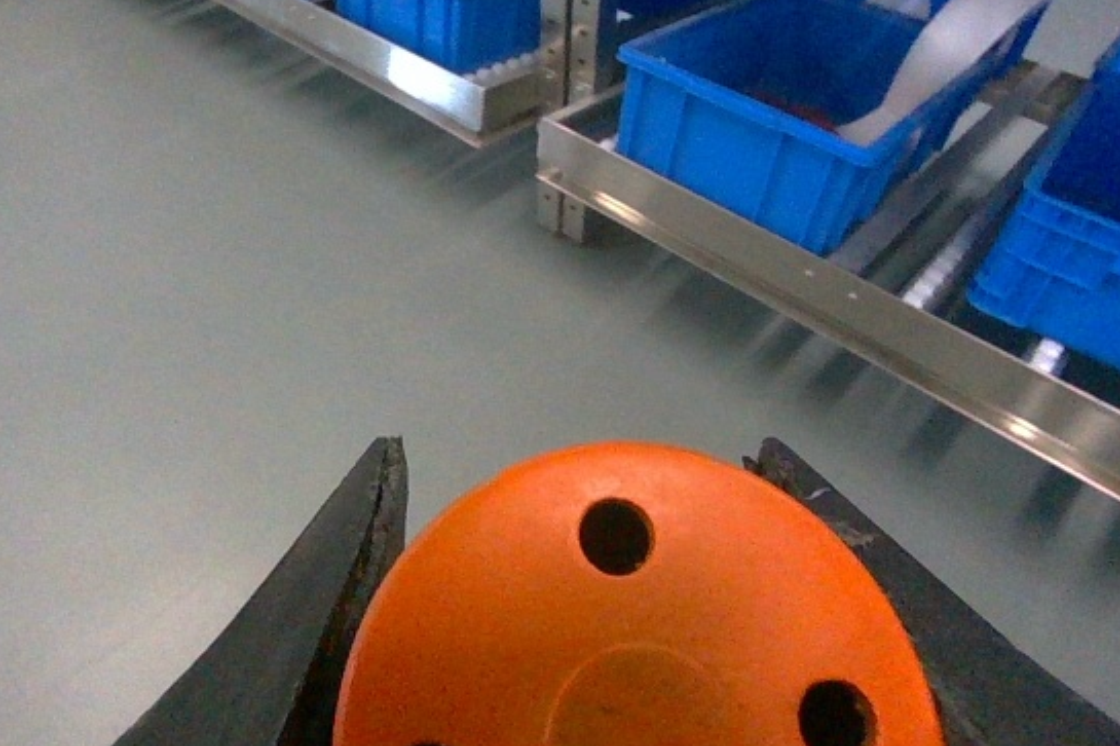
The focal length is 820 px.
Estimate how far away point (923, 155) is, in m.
1.20
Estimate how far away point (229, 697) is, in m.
0.07
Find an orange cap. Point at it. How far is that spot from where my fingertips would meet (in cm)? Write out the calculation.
Where the fingertips would meet: pixel (568, 472), depth ≈ 10.1 cm
Orange cap: pixel (625, 601), depth ≈ 6.4 cm
Forward = object depth - fingertip depth = 6.4 - 10.1 = -3.7 cm
Right of the fingertips ≈ 0.1 cm
Down from the fingertips ≈ 0.2 cm
Straight-line distance = √(forward² + right² + down²) = √((-3.7)² + 0.1² + 0.2²) = 3.7 cm
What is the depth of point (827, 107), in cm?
142.6
